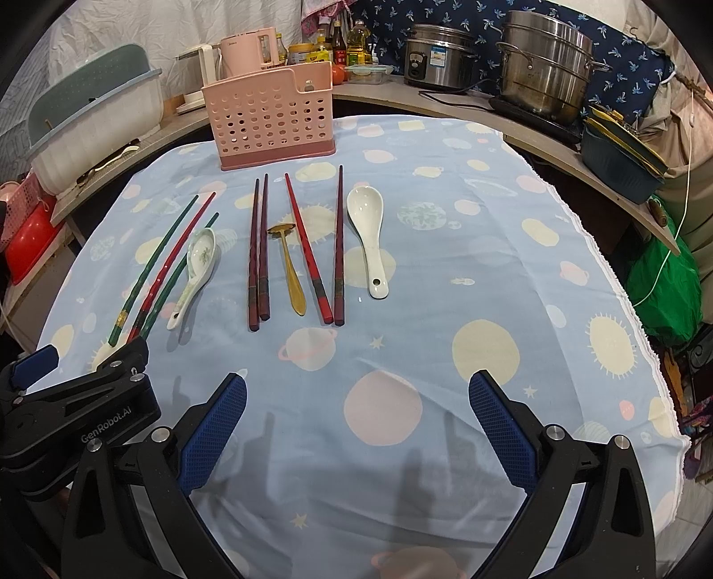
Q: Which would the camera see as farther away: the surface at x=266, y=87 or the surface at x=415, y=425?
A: surface at x=266, y=87
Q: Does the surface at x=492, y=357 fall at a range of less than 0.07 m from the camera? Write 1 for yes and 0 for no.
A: 0
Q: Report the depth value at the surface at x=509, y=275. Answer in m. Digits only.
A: 0.219
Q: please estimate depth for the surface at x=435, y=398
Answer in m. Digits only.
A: 0.161
